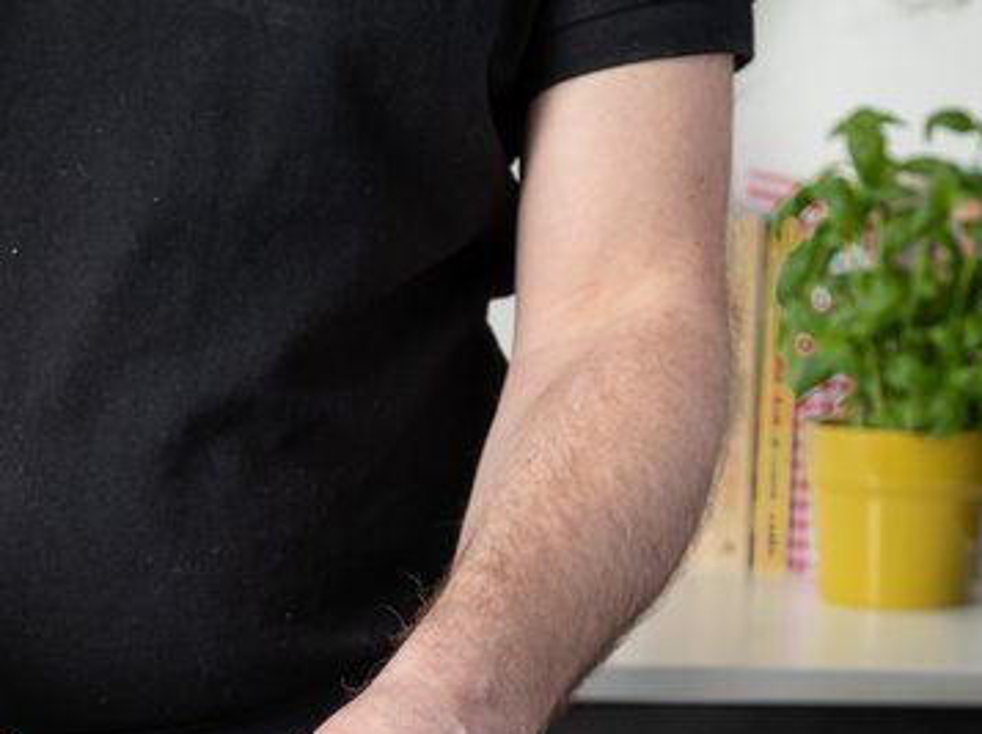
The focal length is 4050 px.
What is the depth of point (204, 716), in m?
1.82
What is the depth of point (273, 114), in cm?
178.3
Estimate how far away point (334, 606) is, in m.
1.85
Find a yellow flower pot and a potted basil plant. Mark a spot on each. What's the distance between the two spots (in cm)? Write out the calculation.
Yellow flower pot: at (898, 515), depth ≈ 264.7 cm
Potted basil plant: at (917, 345), depth ≈ 261.6 cm
Gap in the image plane ≈ 10.9 cm
Depth gap = 264.7 - 261.6 = 3.1 cm
Straight-line distance = √(gap in the image plane² + depth gap²) = √(10.9² + 3.1²) = 11.3 cm
